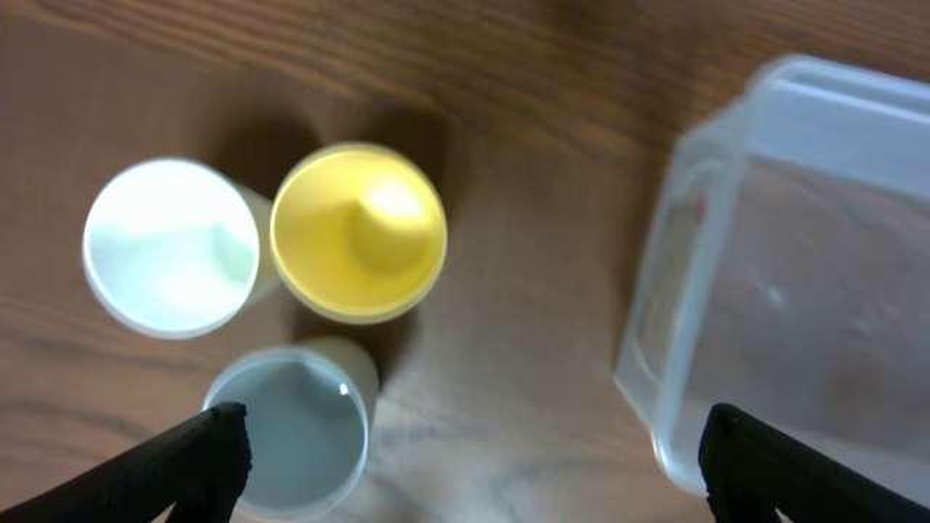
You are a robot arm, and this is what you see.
> How much left-right adjustment before the fingers are lined up with the white cup at pixel [179, 266] in mm?
Left 154 millimetres.
> By how much should the gripper move forward to bring its tips level with the white cup at pixel [179, 266] in mm?
153 millimetres.
> How far does the arm still need to advance before the fingertips are even with the yellow bowl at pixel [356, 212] in mm?
199 millimetres.
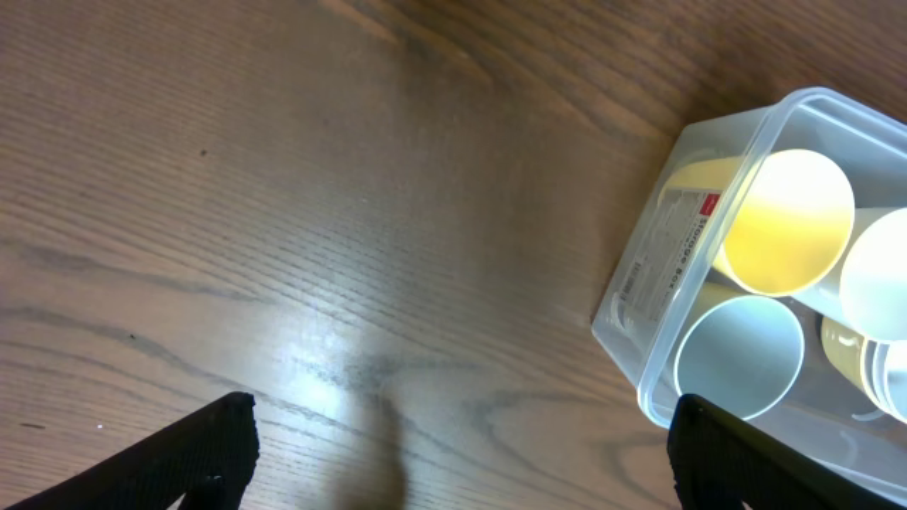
> How much left-right adjustment before the fingers are lined up with the white cup at pixel [739, 354] in mm?
Right 174 millimetres.
> By how much should the gripper move forward to bring its tips level with the yellow cup at pixel [788, 234] in mm?
164 millimetres.
> How far does the arm still need to advance before the fingertips are even with the white cup at pixel [739, 354] in mm?
155 millimetres.
